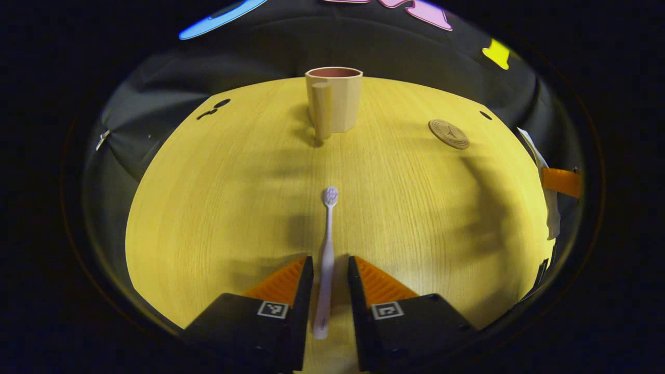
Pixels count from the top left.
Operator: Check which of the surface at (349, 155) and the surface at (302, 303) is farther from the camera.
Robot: surface at (349, 155)
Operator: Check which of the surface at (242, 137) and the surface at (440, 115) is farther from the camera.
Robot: surface at (440, 115)
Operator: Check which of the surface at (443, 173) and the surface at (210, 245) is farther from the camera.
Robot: surface at (443, 173)
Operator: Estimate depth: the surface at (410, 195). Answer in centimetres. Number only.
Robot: 17.9
